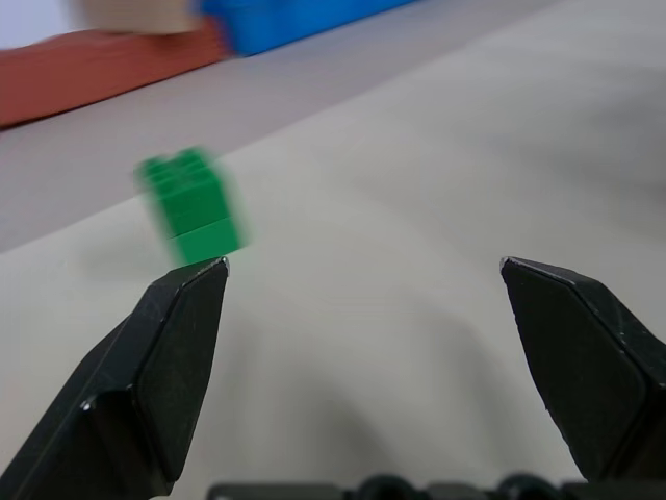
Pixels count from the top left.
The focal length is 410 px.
Let me know the depth of the green cube. Answer in inches. A rough figure will do.
=> Approx. 7 inches
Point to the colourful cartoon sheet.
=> No colourful cartoon sheet in view, so I can't say.
